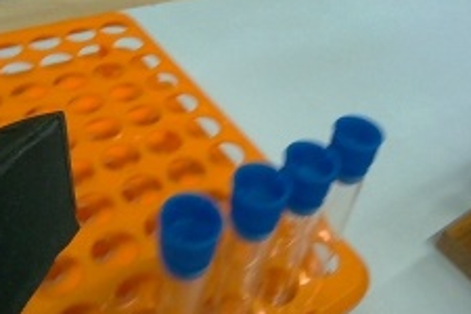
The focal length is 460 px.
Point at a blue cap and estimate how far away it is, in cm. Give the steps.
Position in the image: (191, 222)
Endpoints: (190, 193), (190, 279)
Span in pixels = 279 - 193 = 86 px
Real span ~ 2.1 cm
Depth = focal length * real span / span in pixels = 460 * 2.1 / 86 = 11.2 cm
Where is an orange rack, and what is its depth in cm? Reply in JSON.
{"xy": [160, 147], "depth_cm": 22.9}
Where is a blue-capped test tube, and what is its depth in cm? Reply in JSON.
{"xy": [262, 185], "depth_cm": 12.5}
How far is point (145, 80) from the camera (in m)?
0.261
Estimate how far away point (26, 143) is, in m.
0.074
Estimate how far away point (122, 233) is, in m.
0.184
